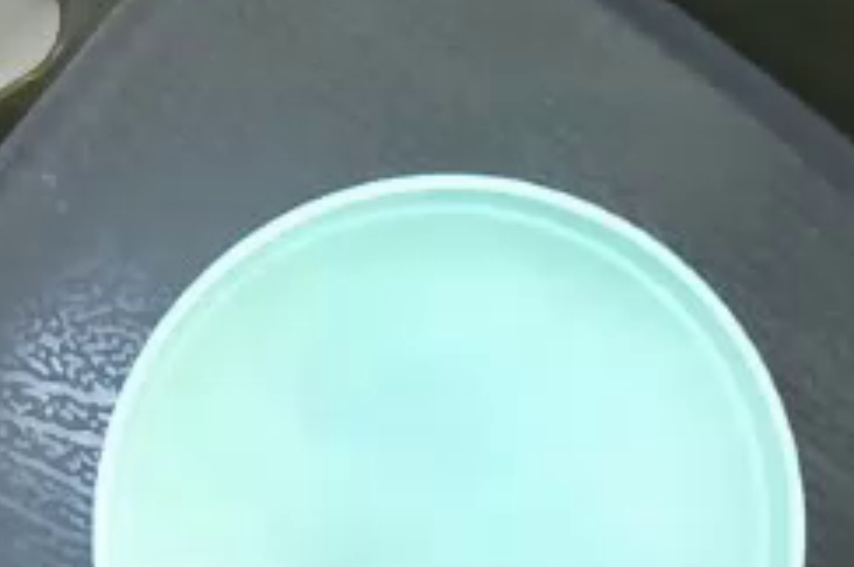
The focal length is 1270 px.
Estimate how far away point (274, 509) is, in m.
0.199
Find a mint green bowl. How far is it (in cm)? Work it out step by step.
Pixel: (453, 512)
Edge pixels: (96, 532), (803, 532)
Size in the image = 803 - 96 = 707 px
True size ≈ 11.1 cm
Depth = focal length * true size / size in the image = 1270 * 11.1 / 707 = 19.9 cm
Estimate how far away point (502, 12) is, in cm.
26.4
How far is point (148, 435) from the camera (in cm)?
19.0
